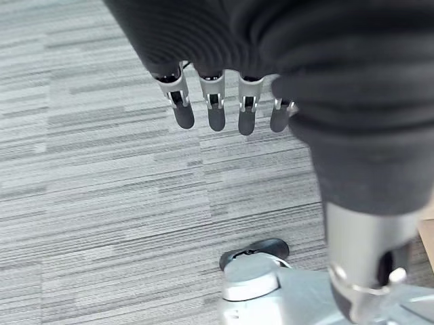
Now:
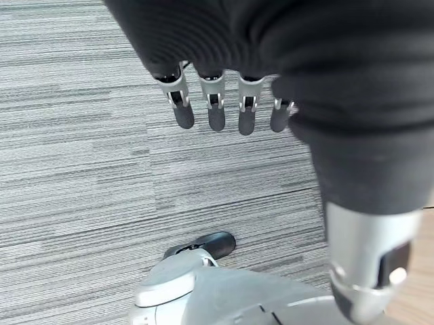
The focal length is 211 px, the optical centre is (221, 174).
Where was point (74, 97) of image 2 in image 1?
[137, 116]
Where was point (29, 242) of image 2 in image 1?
[103, 245]
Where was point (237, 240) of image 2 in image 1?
[290, 246]
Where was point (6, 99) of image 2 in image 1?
[80, 121]
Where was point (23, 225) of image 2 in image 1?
[98, 231]
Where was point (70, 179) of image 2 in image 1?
[136, 189]
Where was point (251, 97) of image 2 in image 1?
on the gripper
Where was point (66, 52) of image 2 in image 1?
[127, 78]
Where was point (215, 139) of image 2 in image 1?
[262, 148]
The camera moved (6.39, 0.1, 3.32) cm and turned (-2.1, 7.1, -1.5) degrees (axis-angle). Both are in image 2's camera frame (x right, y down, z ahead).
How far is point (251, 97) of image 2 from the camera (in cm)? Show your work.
Match in image 1: it moves with the camera, so can't triangulate
Depth by eye ≈ 15.8 cm
